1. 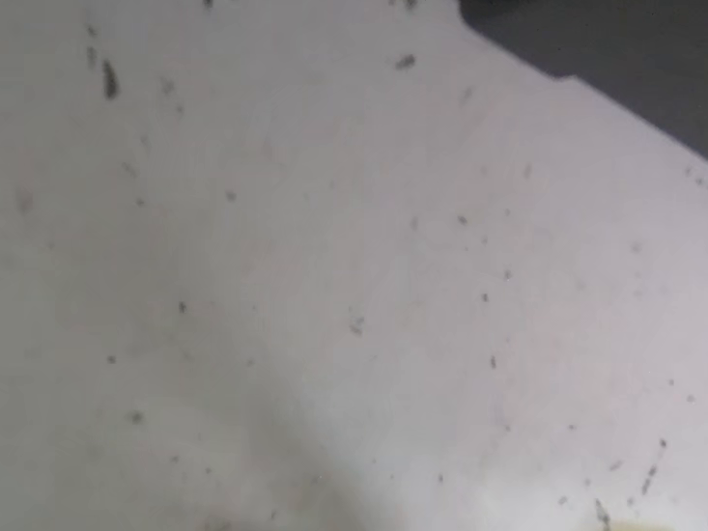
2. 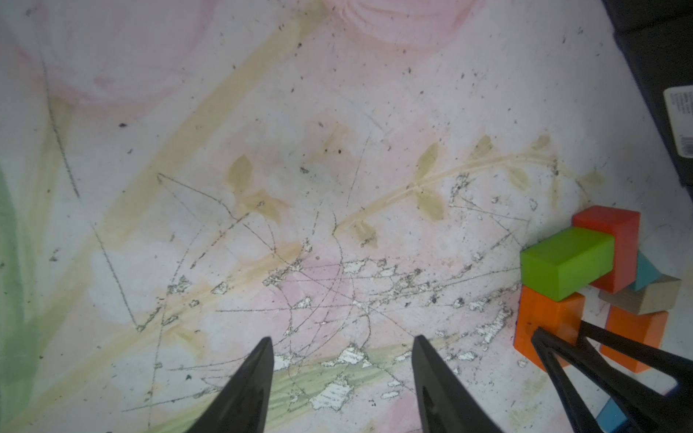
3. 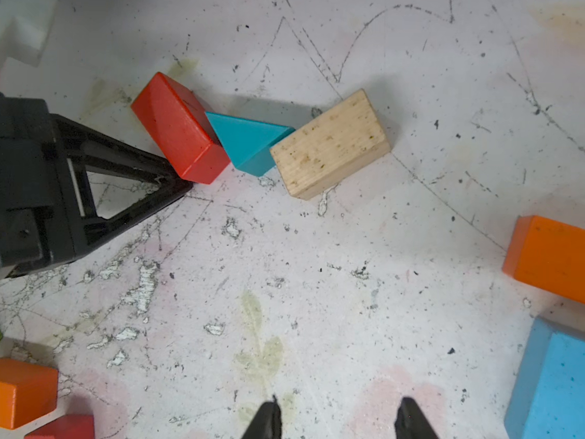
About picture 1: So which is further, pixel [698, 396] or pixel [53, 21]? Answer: Of the pair pixel [698, 396] and pixel [53, 21], the one farther out is pixel [698, 396].
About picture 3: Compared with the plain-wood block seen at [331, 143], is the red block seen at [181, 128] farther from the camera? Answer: Yes
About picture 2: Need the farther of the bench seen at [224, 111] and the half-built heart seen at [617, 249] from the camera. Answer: Seen from the camera, of the bench seen at [224, 111] and the half-built heart seen at [617, 249] the further one is the half-built heart.
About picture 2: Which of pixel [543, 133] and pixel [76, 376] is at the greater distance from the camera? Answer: Of pixel [543, 133] and pixel [76, 376], the more distant from the viewpoint is pixel [543, 133].
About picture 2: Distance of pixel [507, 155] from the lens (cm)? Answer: The photo places pixel [507, 155] at a depth of 18.1 cm.
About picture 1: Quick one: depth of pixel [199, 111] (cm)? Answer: The camera sees pixel [199, 111] at a depth of 8.6 cm.
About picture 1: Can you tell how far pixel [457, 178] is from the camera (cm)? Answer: The camera sees pixel [457, 178] at a depth of 10.0 cm.
